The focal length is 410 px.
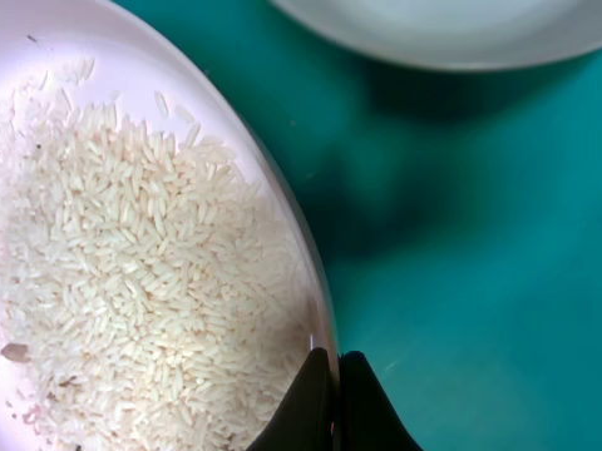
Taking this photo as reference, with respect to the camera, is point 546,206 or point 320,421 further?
point 546,206

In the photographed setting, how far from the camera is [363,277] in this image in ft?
0.439

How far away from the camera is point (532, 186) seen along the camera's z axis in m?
0.115

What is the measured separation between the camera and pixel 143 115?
109 mm

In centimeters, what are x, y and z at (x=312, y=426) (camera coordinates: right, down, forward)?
(0.2, 3.0, 6.0)

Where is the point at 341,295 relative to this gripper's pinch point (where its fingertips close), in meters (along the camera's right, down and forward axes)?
(0.006, -0.011, 0.042)

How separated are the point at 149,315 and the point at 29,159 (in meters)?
0.055

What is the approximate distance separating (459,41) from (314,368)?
0.311 feet

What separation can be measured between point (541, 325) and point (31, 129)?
0.160 meters

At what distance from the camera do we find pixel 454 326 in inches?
5.06

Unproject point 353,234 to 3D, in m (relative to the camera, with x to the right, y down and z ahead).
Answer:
(0.017, 0.003, 0.132)

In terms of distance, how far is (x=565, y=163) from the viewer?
0.111 meters

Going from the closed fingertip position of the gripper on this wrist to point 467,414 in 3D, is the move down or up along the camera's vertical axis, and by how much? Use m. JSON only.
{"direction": "down", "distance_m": 0.030}

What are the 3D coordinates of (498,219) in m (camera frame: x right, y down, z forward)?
(0.060, -0.002, 0.119)

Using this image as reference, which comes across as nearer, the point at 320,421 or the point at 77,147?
the point at 320,421

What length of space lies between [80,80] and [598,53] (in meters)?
0.139

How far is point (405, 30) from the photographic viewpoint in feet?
0.372

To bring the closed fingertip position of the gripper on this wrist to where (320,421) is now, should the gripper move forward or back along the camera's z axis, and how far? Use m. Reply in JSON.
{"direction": "back", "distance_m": 0.032}

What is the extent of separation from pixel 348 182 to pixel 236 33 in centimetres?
5.8

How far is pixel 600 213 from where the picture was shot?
0.364 feet

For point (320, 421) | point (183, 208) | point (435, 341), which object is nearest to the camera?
point (320, 421)

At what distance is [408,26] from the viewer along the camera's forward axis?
0.371 feet

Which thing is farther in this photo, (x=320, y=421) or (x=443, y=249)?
(x=443, y=249)

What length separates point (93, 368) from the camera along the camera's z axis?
12.0 cm

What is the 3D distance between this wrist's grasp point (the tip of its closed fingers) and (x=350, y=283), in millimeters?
44

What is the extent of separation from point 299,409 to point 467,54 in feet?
0.324

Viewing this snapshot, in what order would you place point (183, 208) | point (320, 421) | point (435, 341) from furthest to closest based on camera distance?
point (435, 341)
point (183, 208)
point (320, 421)
